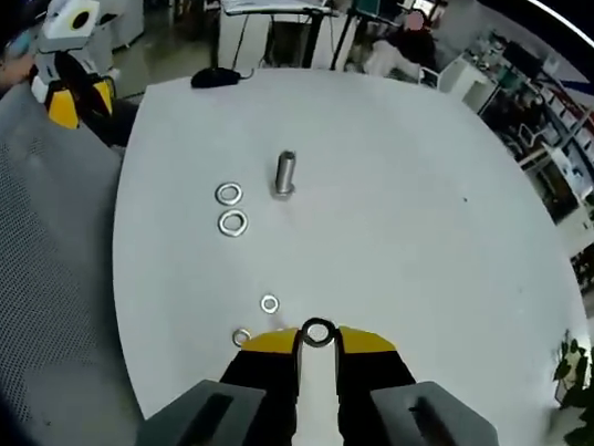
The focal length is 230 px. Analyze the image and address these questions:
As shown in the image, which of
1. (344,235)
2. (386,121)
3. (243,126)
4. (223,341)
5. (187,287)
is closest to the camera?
(223,341)

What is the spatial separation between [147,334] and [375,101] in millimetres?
653

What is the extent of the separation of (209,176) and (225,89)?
0.865 feet

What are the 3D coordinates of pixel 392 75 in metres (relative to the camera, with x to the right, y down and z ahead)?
(0.958, -1.532, 1.929)

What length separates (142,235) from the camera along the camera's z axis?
248mm

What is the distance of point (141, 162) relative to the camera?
304 mm

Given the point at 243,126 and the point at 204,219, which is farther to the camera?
the point at 243,126

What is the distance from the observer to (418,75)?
1.795m

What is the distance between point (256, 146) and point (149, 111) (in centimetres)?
26.4

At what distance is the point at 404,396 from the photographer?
5.1cm

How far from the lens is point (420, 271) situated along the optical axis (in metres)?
0.290

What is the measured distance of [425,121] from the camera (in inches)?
21.00

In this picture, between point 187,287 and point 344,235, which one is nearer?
point 187,287

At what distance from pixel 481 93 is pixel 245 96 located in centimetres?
428.9

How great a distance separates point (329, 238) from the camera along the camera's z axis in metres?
0.291

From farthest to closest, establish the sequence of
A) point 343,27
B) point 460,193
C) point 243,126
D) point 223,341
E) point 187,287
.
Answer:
point 343,27, point 460,193, point 243,126, point 187,287, point 223,341

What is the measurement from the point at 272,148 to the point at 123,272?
280mm

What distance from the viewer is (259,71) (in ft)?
1.653

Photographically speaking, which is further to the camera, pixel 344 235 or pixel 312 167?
pixel 312 167

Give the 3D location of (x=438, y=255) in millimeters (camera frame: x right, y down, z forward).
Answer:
(217, 49, 311)

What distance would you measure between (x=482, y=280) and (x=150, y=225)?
51.8cm

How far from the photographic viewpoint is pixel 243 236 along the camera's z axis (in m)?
0.272

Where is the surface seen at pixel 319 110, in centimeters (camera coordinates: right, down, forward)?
(4.3, -23.2, 44.1)
